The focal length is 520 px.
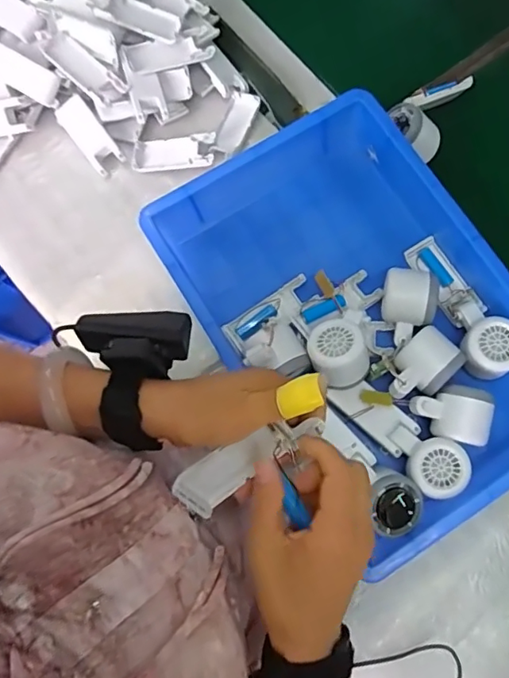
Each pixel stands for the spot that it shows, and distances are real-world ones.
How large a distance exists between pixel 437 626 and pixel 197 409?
35.3 centimetres

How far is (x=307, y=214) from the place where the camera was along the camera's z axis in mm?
611

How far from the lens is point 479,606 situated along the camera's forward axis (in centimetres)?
48.1

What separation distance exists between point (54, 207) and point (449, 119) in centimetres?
57.7

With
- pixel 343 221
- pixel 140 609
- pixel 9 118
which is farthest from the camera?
pixel 9 118

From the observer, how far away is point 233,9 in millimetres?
719

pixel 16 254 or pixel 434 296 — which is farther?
pixel 16 254

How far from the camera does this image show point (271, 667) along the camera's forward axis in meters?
0.316

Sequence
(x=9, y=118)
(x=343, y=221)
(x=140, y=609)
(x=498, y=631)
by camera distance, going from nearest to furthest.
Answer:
(x=140, y=609) < (x=498, y=631) < (x=343, y=221) < (x=9, y=118)

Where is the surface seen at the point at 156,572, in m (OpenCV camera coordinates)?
(-0.050, 0.129, 0.293)

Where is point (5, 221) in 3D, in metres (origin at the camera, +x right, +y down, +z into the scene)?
(-0.288, -0.140, 0.674)

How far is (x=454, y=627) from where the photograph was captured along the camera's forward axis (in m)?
0.479

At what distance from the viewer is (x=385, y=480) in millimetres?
470

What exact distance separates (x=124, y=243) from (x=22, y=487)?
41.6cm

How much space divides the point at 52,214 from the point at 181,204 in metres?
0.192

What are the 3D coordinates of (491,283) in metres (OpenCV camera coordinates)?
(0.252, -0.058, 0.512)

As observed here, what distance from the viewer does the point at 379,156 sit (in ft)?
1.947

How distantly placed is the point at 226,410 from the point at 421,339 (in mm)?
259

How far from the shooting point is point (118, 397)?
0.343 meters

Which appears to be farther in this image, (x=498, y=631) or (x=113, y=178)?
(x=113, y=178)

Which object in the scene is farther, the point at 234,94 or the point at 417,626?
the point at 234,94

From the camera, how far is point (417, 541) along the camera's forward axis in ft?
1.469

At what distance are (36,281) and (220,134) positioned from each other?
0.928ft
